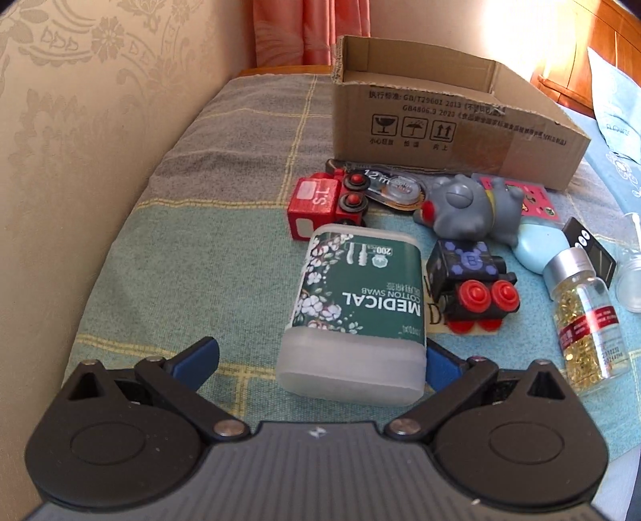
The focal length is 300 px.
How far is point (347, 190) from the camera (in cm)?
19.5
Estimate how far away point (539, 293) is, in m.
0.173
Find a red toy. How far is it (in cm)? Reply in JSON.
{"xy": [323, 198], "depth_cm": 18.7}
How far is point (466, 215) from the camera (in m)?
0.162
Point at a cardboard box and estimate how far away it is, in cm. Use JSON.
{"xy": [410, 103], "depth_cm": 18.9}
